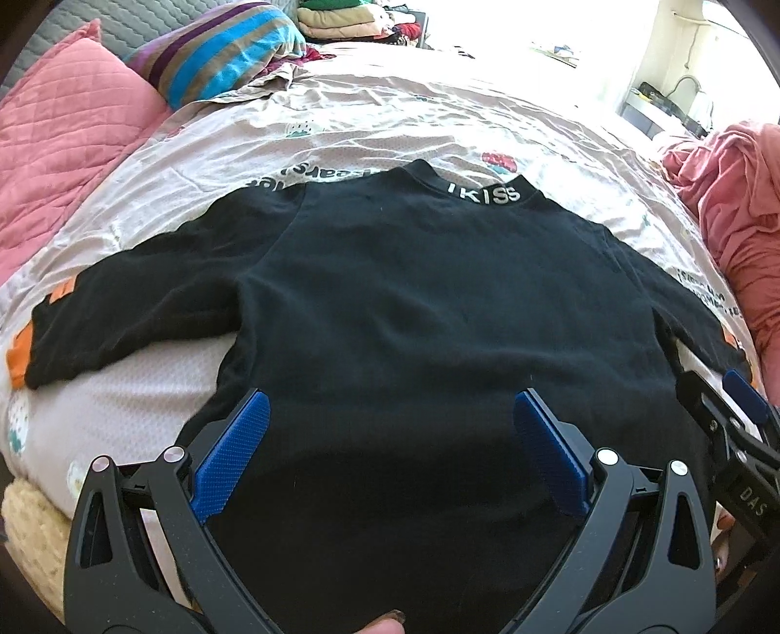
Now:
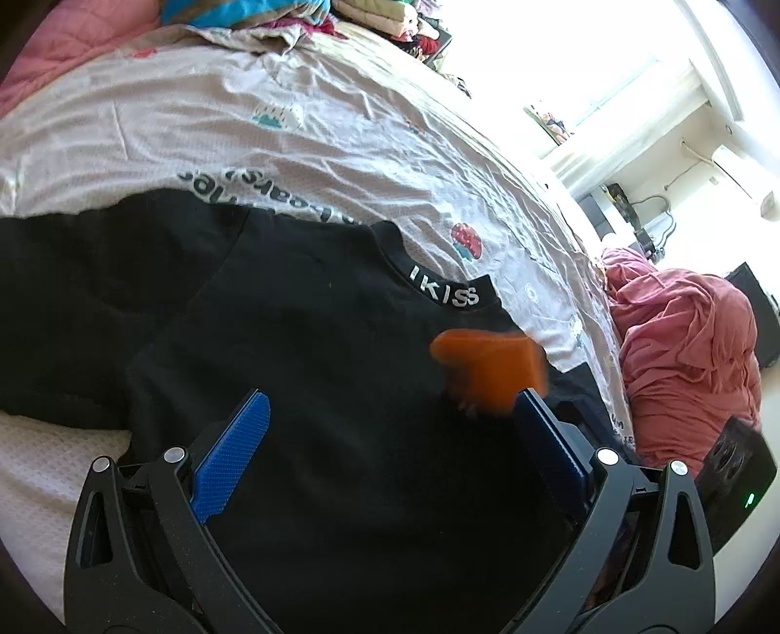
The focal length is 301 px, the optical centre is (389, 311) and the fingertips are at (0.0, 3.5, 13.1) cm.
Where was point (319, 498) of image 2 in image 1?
[401, 346]
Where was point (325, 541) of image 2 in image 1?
[409, 380]
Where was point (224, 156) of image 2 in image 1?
[275, 166]
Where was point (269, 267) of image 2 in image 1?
[331, 209]
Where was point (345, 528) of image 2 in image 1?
[427, 368]
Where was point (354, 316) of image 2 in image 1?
[409, 221]
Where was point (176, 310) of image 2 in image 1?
[270, 245]
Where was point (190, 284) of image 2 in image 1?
[276, 230]
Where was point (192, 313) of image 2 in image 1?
[282, 244]
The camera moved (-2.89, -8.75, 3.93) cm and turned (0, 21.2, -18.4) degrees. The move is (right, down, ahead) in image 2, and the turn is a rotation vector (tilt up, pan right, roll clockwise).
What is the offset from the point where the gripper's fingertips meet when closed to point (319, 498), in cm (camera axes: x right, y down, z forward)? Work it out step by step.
In image 1: (401, 346)
Lens distortion: too large to triangulate
Depth by eye ≈ 13.5 cm
Right of the camera ≈ -3.8 cm
Down from the camera ≈ 10.0 cm
Offset = (right, down, depth) − fingertips = (-3.8, 10.0, 13.5) − (0.0, 3.5, 13.1) = (-3.8, 6.5, 0.4) cm
Between the fingers? no
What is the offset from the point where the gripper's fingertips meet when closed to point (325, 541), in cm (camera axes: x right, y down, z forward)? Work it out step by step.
In image 1: (409, 380)
Lens distortion: too large to triangulate
Depth by eye ≈ 12.0 cm
Right of the camera ≈ -3.3 cm
Down from the camera ≈ 11.9 cm
Offset = (right, down, depth) − fingertips = (-3.3, 11.9, 12.0) − (0.0, 3.5, 13.1) = (-3.3, 8.4, -1.1) cm
Between the fingers? no
